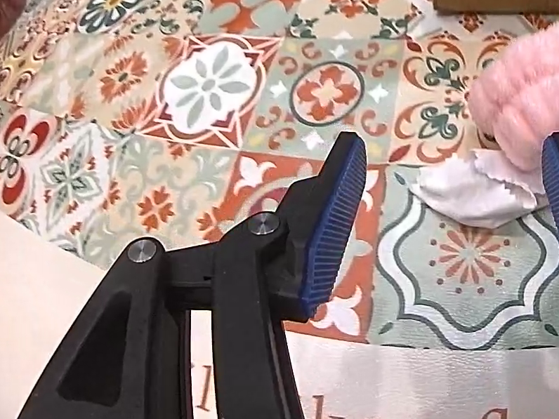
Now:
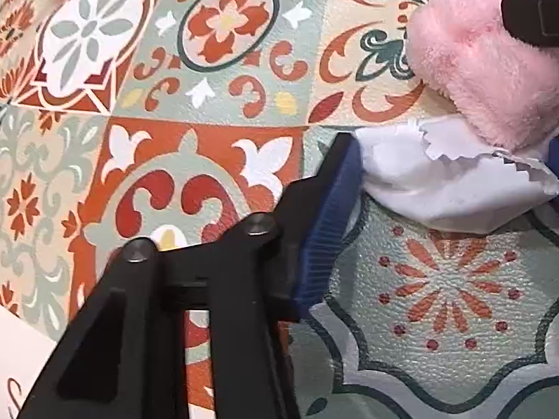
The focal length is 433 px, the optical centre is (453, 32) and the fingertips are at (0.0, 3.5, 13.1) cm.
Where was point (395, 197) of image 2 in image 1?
[442, 204]
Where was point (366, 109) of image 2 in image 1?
[425, 155]
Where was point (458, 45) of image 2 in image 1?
[496, 108]
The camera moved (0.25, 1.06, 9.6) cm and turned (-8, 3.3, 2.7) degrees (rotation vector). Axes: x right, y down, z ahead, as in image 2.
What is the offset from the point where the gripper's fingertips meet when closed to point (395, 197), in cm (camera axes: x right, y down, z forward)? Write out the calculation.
Same point in image 1: (442, 204)
Lens distortion: too large to triangulate
Depth ≈ 11.5 cm
Right of the camera ≈ -1.7 cm
Down from the camera ≈ 4.7 cm
From the fingertips = (right, down, depth) − fingertips = (-1.7, 4.7, 11.5) − (0.0, 3.5, 13.1) = (-1.7, 1.2, -1.6) cm
If I closed now, would that point be between the fingertips? yes
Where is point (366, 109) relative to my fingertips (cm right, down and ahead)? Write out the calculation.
Same point in image 1: (425, 155)
Lens distortion: small
Without the rotation = (425, 155) rotated by (8, -3.3, -2.7) degrees = (405, 94)
Disparity in x = 405 − 366 = 39 px
Pixels from centre = 405 − 453 = -48 px
Depth = (focal length × move right − pixels from centre × move ahead) / disparity = (433 × 0.25 − (-48) × 9.6) / 39 = (108.25 − (-460.8)) / 39 = 569.05 / 39 = 14.6 cm
Right of the camera = (x − centre x) × depth / focal length = (366 − 453) × 14.6 / 433 = -2.9 cm
Down from the camera = (y − centre y) × depth / focal length = (109 − 32) × 14.6 / 433 = 2.6 cm
From the fingertips = (right, down, depth) − fingertips = (-2.9, 2.6, 14.6) − (0.0, 3.5, 13.1) = (-2.9, -0.9, 1.5) cm
If I closed now, would that point be between the fingertips? no
